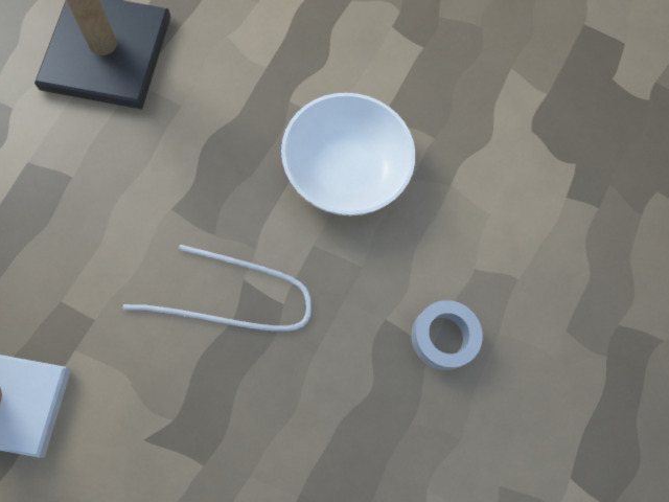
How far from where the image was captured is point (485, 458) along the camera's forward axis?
46.6 centimetres

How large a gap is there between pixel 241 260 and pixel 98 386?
0.145 metres

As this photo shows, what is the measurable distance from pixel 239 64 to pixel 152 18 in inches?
3.44

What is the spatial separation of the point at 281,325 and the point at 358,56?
0.262m

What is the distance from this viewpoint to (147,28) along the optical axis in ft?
1.781

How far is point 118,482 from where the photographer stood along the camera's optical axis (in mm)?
441

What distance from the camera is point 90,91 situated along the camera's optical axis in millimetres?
520

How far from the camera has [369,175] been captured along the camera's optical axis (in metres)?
0.527

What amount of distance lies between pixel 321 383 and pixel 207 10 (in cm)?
35.9

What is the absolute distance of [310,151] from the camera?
528mm

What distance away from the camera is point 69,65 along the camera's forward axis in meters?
0.526

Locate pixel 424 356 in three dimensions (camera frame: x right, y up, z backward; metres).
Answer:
(0.069, -0.081, -0.470)

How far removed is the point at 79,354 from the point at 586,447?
39.7 centimetres

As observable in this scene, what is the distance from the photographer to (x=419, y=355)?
0.480 metres

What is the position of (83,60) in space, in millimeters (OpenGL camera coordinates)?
(-219, 166, -528)

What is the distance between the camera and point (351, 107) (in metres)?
0.528

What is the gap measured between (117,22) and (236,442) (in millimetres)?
378

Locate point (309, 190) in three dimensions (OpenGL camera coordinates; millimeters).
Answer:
(-21, 50, -511)
